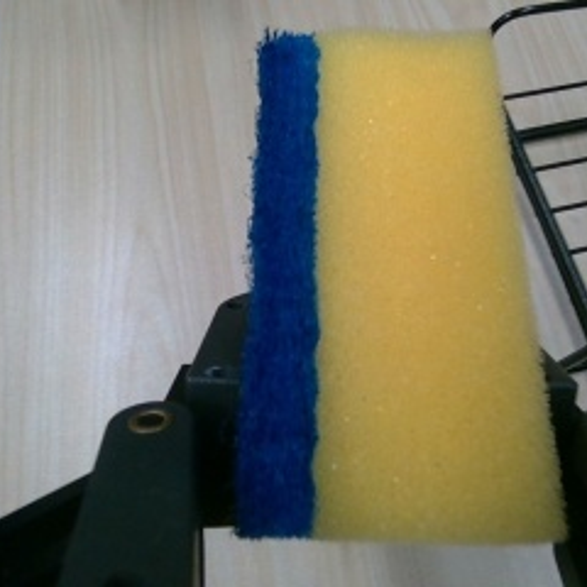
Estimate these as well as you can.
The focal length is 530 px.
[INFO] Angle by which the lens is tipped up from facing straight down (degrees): 22
